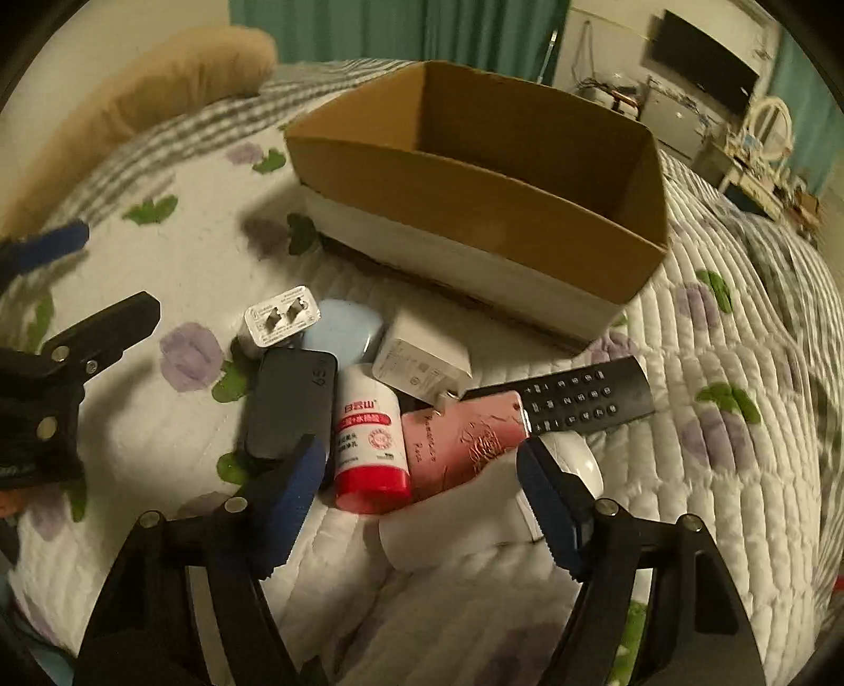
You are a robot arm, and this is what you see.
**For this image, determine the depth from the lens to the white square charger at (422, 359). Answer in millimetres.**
Somewhere near 164 mm.

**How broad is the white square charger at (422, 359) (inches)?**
Best guess: 2.0 in.

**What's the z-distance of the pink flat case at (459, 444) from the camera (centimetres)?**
Estimated at 16.4 cm.

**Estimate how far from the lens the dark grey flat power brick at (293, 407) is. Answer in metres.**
I'd say 0.144 m.

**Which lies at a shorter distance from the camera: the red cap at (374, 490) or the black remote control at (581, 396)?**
The red cap is the nearer one.

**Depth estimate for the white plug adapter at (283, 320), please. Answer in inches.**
Looks like 6.0 in.

